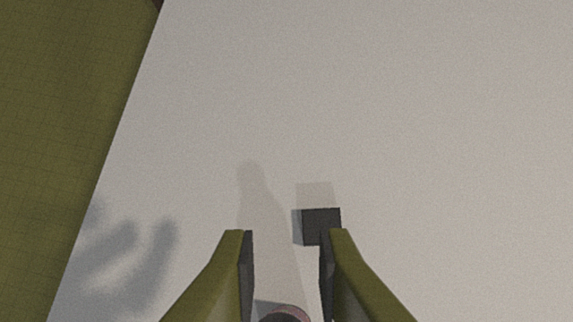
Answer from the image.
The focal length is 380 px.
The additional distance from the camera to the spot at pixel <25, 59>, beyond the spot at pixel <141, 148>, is 1074 mm.
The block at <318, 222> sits 409 mm from the camera.
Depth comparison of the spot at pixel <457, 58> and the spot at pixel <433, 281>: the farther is the spot at pixel <457, 58>.
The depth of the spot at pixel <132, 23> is 1569 mm.
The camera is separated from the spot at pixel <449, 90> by 475 mm.
